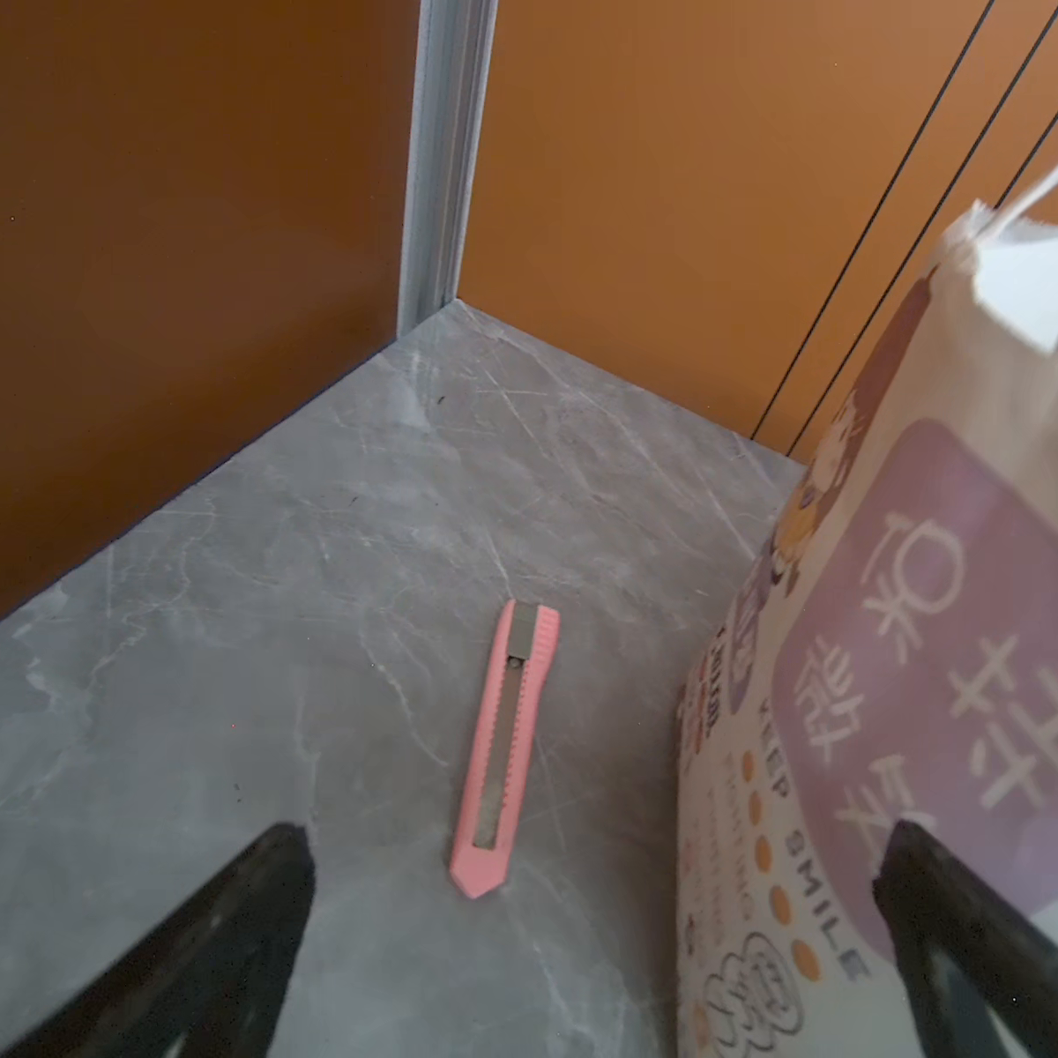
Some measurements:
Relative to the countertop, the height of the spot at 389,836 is 0 in.
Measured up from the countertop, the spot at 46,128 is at 7 in.
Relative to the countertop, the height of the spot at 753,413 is 1 in.
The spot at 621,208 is 5 in above the countertop.
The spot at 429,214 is 3 in above the countertop.
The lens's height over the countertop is 11 in.
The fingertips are 7 in off the countertop.
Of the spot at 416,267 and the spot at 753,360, the spot at 416,267 is lower.
